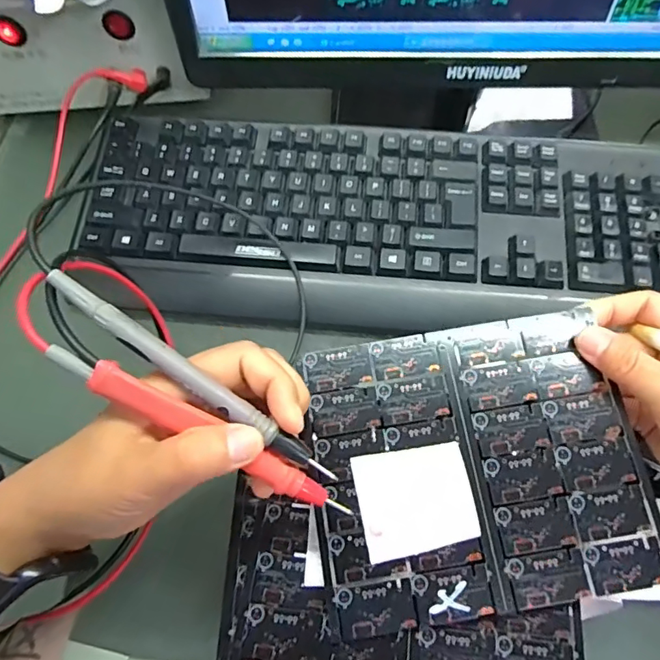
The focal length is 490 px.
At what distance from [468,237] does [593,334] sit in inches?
4.75

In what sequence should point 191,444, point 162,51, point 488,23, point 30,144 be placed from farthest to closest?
point 30,144, point 162,51, point 488,23, point 191,444

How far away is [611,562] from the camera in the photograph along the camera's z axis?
9.00 inches

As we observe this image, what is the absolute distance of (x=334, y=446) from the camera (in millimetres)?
257

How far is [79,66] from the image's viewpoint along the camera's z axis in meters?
0.41

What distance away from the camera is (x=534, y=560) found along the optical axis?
0.762 ft

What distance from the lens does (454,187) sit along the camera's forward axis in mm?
361

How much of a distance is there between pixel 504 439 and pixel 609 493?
56 millimetres

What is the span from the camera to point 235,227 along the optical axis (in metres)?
0.36

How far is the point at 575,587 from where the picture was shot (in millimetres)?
227

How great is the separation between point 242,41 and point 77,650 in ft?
1.30

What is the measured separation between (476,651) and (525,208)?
0.28 metres

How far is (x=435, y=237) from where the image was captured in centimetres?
34.8

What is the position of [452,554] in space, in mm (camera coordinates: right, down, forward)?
(60, 110, 236)

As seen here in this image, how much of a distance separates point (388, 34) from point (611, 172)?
190 mm

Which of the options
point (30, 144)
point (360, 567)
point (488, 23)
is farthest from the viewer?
point (30, 144)

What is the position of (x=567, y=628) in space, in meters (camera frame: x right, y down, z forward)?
(0.116, 0.146, 0.232)

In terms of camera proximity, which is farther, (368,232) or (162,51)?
(162,51)

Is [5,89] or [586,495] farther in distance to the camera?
[5,89]

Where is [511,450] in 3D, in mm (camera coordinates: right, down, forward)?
(94, 62, 249)

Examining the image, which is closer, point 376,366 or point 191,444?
point 191,444

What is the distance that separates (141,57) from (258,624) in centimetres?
41.3

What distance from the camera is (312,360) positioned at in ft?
0.89
